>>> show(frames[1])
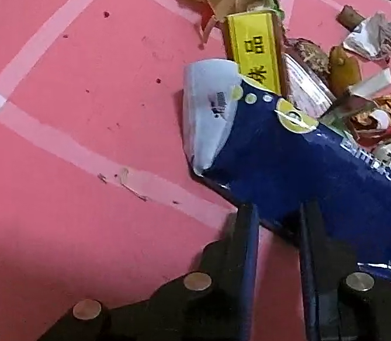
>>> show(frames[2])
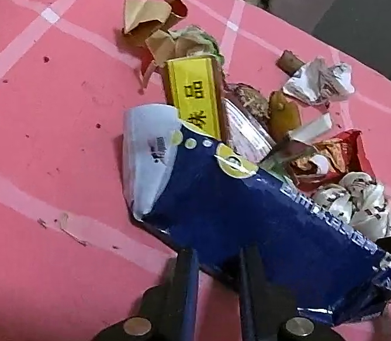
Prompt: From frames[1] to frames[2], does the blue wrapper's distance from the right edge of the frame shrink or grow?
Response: Grow.

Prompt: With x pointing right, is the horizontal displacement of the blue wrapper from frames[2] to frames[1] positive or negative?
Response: Positive.

